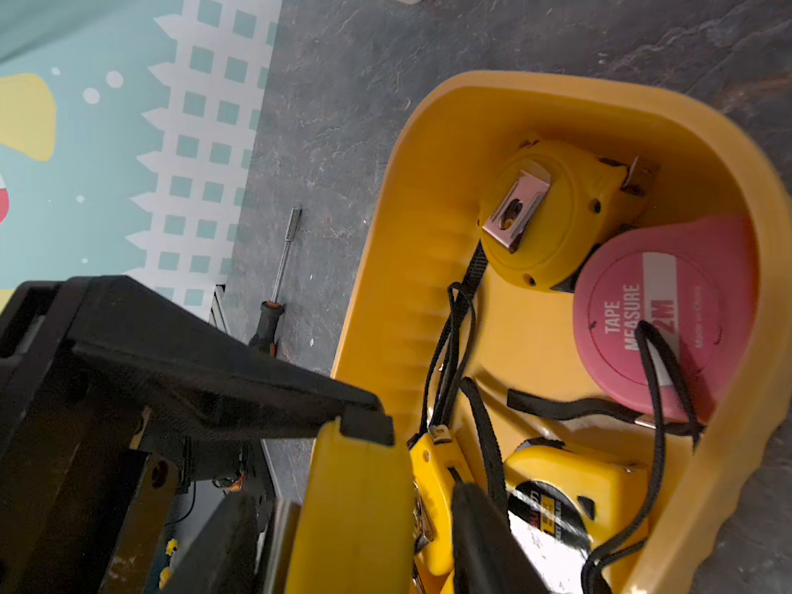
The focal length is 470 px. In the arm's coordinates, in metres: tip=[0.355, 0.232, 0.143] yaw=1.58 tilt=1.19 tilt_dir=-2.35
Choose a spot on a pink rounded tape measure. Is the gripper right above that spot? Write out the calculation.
Pink rounded tape measure: pixel (676, 276)
Spot straight below the gripper: (666, 480)
Gap right in the image ≈ 0.014 m
Gap up in the image ≈ 0.059 m
Image right, in the arm's axes = (cos(yaw), sin(yaw)) = (cos(1.58), sin(1.58)) = (-0.009, 1.000)
Image up, in the arm's axes = (-sin(yaw), cos(yaw)) = (-1.000, -0.009)
Move = gap right · image right + gap up · image up = 0.014 · (-0.009, 1.000) + 0.059 · (-1.000, -0.009) = (-0.059, 0.013) m
Goal = tip + move = (0.355, 0.232) + (-0.059, 0.013) = (0.296, 0.245) m
Length of the move = √((-0.059)² + 0.013²) = 0.060 m
Lined up (within 0.02 m)? 0.060 ≥ 0.02, so no
